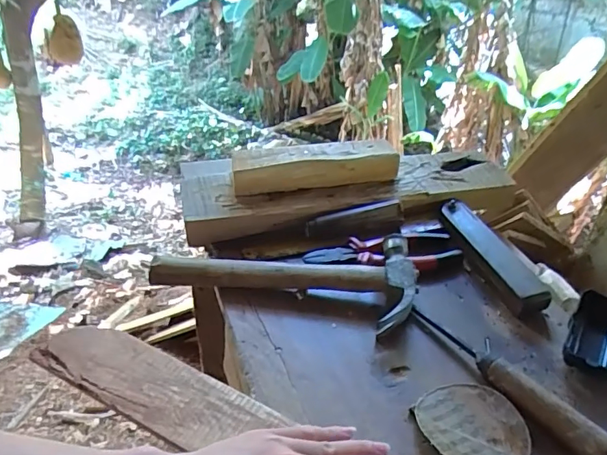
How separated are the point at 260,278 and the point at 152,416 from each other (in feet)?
0.555

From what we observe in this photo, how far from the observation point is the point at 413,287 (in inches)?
19.46

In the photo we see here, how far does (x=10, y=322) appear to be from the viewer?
1.817 m

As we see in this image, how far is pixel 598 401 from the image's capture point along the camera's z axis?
0.430m

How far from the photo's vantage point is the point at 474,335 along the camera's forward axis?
484 mm

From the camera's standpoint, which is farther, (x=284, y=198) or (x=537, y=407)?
(x=284, y=198)

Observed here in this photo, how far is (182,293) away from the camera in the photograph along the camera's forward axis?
2.066m

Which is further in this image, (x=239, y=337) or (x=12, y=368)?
(x=12, y=368)

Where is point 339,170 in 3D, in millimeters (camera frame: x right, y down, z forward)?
(46, -73, 623)

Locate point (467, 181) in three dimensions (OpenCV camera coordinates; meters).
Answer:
(0.228, -0.064, 0.673)

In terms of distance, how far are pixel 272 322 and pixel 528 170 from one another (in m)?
0.657

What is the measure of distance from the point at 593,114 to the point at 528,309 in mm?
491

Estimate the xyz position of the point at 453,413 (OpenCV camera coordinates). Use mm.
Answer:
(128, 159, 415)

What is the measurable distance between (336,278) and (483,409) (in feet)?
0.604

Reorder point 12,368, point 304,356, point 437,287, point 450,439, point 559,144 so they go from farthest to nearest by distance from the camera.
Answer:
point 12,368, point 559,144, point 437,287, point 304,356, point 450,439

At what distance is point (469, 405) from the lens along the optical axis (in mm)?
421

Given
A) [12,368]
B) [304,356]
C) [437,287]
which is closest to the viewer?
[304,356]

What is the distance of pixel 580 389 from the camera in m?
0.442

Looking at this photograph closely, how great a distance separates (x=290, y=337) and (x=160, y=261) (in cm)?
16.6

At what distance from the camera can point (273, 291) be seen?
1.712 feet

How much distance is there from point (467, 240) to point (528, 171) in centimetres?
41.7

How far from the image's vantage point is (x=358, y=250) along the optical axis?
567 millimetres

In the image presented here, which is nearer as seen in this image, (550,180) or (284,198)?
(284,198)
